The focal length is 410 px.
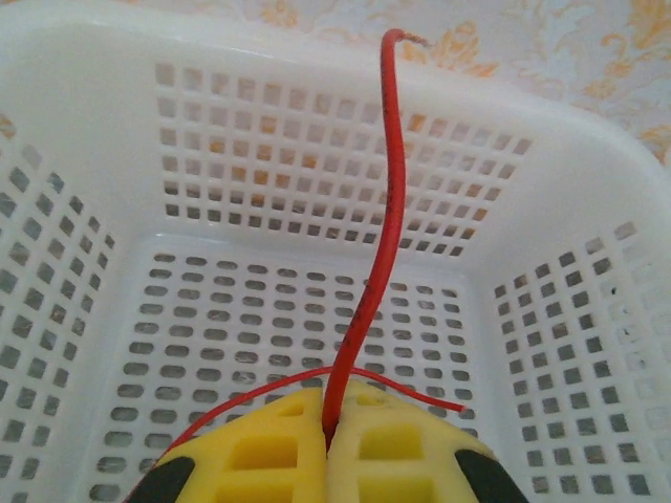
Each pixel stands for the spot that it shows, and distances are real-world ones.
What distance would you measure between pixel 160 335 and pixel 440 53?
174 millimetres

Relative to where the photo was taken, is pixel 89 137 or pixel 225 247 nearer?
pixel 89 137

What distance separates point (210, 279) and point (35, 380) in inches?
3.28

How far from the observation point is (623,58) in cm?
17.0

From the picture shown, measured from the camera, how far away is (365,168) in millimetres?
195

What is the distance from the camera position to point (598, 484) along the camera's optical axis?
158 mm

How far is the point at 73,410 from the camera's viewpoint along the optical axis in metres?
0.16

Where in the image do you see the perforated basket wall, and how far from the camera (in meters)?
(315, 157), 0.193 meters

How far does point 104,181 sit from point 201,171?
41mm

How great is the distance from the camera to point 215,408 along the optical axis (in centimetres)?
17.7

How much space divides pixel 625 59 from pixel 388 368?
17.1 centimetres

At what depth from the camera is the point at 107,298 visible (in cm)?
18.5

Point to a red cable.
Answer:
[393, 178]

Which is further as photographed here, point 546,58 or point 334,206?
point 334,206

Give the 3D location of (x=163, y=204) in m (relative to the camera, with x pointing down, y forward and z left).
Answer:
(-0.024, 0.206, 0.084)

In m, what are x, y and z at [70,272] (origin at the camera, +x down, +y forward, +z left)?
(0.008, 0.162, 0.103)

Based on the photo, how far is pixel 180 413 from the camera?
174mm

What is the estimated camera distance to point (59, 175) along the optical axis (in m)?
0.15
